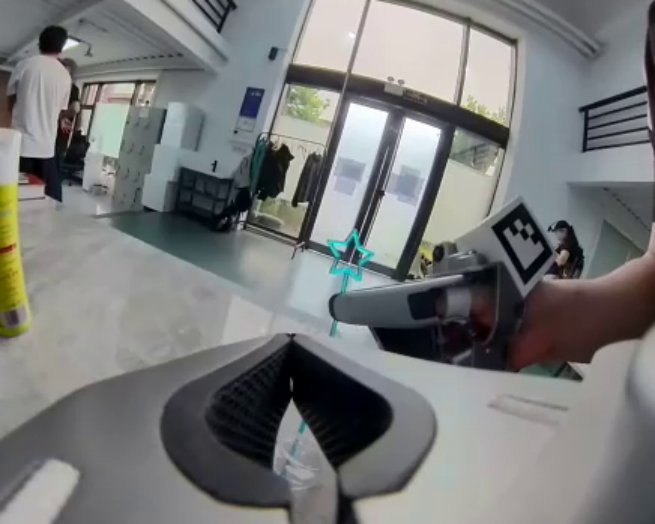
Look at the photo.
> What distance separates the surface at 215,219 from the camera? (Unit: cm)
I'd say 281.4 centimetres.
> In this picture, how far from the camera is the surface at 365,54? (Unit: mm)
2594 millimetres from the camera.
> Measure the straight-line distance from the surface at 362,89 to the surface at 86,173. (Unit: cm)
533.1 centimetres
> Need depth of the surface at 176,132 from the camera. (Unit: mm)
Close to 2411 millimetres.
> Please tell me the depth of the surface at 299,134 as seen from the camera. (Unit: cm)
302.9 centimetres, roughly.
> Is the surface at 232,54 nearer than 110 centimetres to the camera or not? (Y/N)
N
